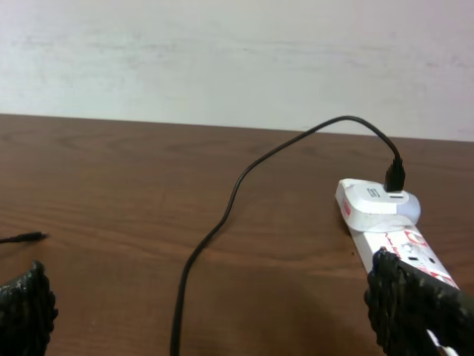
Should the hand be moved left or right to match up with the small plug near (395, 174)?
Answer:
right
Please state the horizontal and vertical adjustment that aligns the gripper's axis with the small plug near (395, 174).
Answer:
right by 0.198 m, down by 0.064 m
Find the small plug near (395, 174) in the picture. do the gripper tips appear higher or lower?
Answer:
lower
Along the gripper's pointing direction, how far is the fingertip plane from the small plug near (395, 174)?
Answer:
approx. 0.230 m
